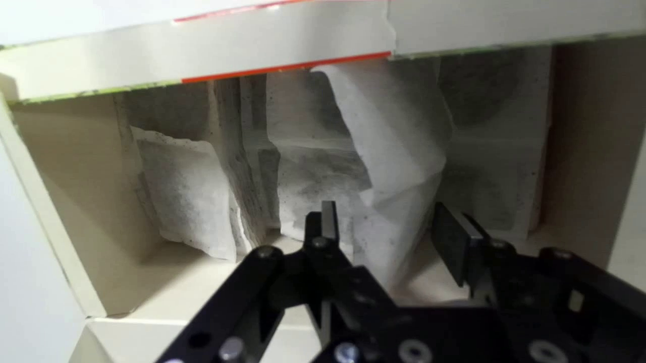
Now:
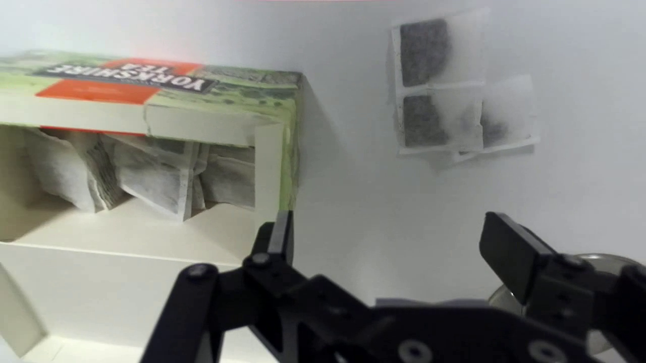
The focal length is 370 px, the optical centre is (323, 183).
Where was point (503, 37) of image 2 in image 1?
out of view
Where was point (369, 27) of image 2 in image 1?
out of view
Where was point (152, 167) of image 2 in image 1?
[328, 175]
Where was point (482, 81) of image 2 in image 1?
out of view
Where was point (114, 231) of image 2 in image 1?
hidden
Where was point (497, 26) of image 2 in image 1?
out of view
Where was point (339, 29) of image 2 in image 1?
out of view
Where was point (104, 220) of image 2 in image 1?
hidden
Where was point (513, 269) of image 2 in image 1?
on the gripper
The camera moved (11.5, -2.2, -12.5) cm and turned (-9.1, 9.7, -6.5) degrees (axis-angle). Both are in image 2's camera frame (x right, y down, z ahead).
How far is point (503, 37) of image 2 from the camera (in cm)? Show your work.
Same point in image 1: out of view, so can't triangulate
Depth ~ 31.6 cm
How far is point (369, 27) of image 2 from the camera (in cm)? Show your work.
Same point in image 1: out of view, so can't triangulate
Depth ~ 31.4 cm
